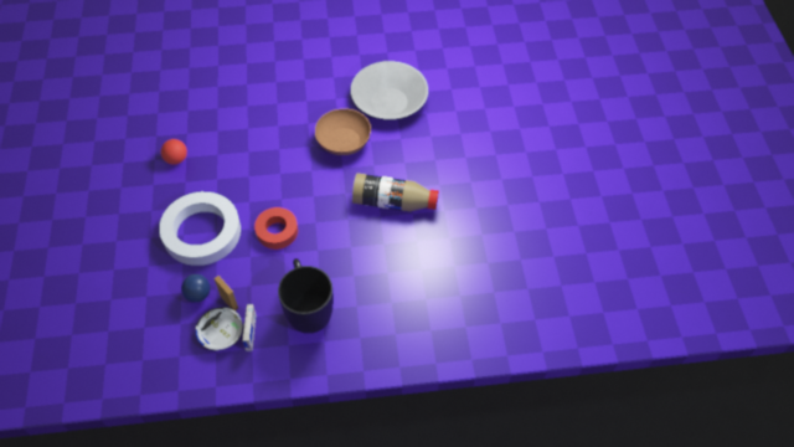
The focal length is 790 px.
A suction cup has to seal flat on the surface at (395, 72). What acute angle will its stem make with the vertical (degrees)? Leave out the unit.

44

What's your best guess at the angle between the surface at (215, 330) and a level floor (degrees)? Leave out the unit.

0

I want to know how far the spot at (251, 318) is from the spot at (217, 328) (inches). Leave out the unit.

2.3

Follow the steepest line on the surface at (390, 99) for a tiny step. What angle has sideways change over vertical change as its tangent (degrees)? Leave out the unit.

90

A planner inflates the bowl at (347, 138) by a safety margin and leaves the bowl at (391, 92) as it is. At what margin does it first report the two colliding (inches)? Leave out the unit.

0.3

